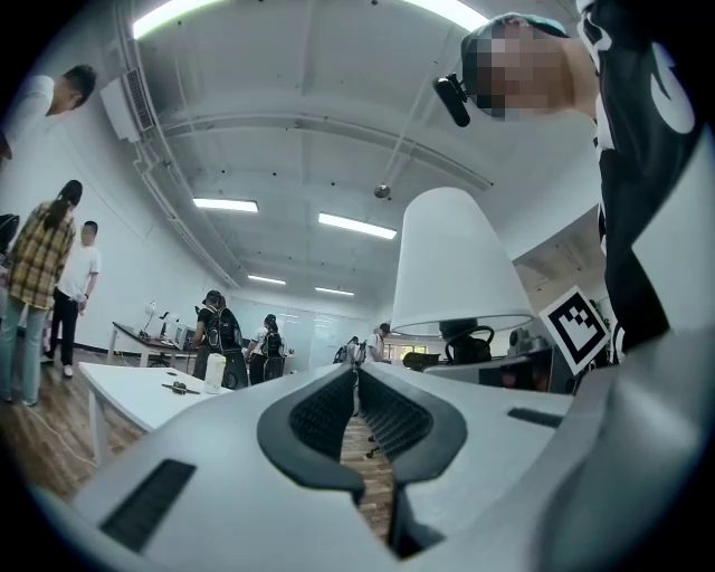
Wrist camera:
(1) Find the real distance, not the image one, between the spot at pixel [275, 267] and the spot at pixel [219, 242].
Solution: 2.03 m
(2) How much is the distance from the spot at pixel [256, 183] to the spot at pixel [248, 236]?
Solution: 1.88 m
(3) From the camera's point of view, how much farther is the spot at pixel [275, 267] than the spot at pixel [248, 236]?
Solution: 1.64 m
(4) Please tell me the depth of the spot at pixel [256, 183] as seen from the camera.
Solution: 2.46 m
